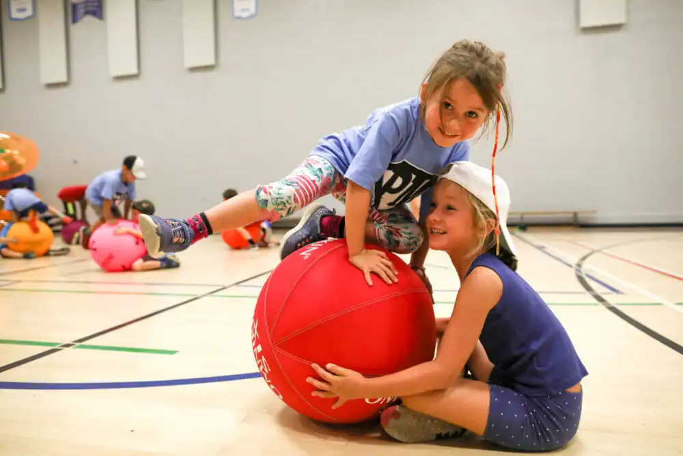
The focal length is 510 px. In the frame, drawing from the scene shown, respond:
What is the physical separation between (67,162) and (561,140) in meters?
9.11

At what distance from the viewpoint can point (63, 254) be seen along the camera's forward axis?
644 centimetres

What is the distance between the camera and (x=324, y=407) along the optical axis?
1492 mm

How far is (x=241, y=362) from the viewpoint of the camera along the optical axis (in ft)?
7.22

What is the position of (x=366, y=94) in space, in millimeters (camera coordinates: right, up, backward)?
(418, 2245, -8562)

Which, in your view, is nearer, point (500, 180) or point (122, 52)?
point (500, 180)

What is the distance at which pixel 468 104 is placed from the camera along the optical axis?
1.51m

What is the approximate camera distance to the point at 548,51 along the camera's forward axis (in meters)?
7.99

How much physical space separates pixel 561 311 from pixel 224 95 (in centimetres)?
755

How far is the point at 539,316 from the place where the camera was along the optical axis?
4.73ft

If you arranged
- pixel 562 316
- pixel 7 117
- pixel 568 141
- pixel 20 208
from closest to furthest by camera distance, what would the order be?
1. pixel 562 316
2. pixel 20 208
3. pixel 568 141
4. pixel 7 117

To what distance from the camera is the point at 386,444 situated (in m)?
1.48

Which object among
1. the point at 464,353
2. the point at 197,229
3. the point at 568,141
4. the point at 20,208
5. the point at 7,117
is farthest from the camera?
the point at 7,117

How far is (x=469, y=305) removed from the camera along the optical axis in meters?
1.38

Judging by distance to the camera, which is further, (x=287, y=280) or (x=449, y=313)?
(x=449, y=313)

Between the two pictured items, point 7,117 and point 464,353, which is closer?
point 464,353

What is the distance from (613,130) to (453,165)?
7547mm

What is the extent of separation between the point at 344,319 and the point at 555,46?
7937 millimetres

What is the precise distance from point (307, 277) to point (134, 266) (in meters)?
3.90

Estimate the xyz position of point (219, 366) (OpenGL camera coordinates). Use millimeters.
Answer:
(-513, -583, -2148)

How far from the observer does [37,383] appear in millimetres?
1983

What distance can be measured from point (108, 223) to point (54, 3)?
6971 mm

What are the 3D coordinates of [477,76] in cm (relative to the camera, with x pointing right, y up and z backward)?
(39, 43, -145)
